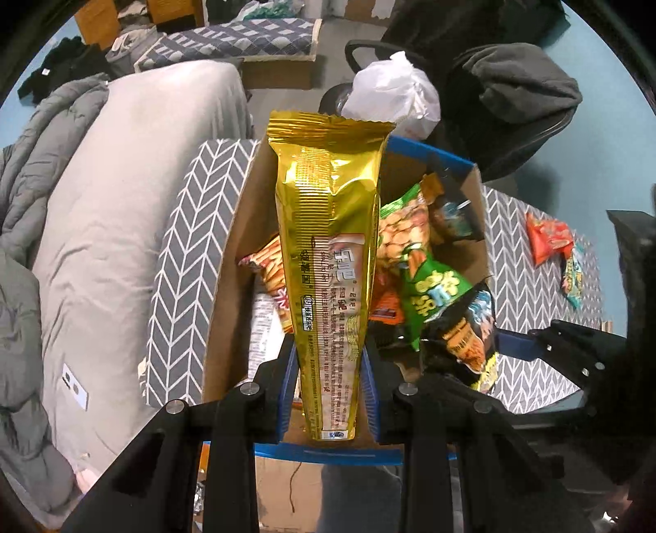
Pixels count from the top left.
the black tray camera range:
Not in the image.
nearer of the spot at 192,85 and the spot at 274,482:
The spot at 192,85.
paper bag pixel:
Not in this picture.
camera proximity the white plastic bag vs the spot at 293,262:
The spot at 293,262.
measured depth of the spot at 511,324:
30.9cm.
